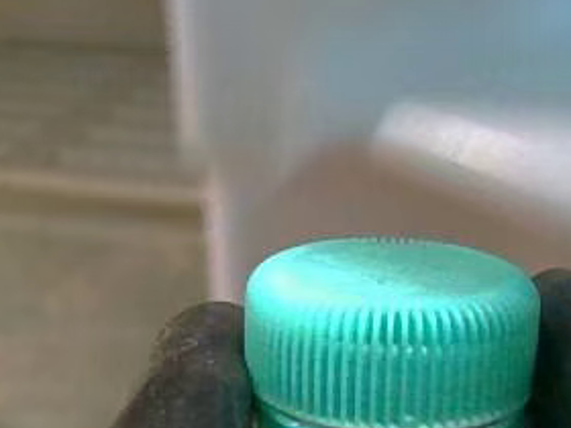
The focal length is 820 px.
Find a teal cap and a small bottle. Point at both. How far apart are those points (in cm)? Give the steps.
Teal cap: at (390, 345), depth ~ 7.1 cm
Small bottle: at (421, 382), depth ~ 7.2 cm
Gap across the image ~ 0.4 cm
Depth gap = 7.2 - 7.1 = 0.1 cm
Straight-line distance = sqrt(gap across the image**2 + depth gap**2) = sqrt(0.4**2 + 0.1**2) = 0.4 cm
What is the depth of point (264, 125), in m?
0.13
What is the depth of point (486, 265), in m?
0.08
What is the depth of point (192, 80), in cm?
12.8
